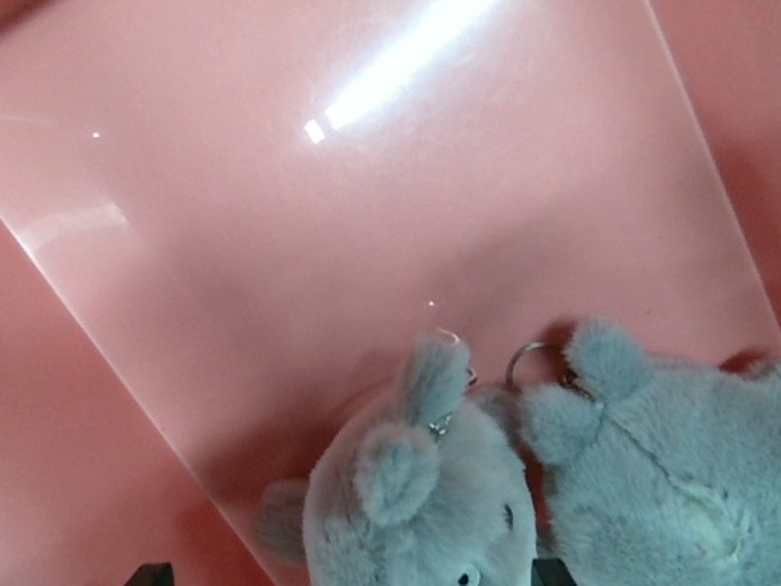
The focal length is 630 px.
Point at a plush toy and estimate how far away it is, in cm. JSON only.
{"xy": [410, 522], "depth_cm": 15.6}
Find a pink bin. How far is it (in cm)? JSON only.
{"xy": [184, 189], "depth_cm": 20.8}
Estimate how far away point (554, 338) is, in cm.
22.7
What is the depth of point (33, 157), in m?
0.203
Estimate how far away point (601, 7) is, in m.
0.196
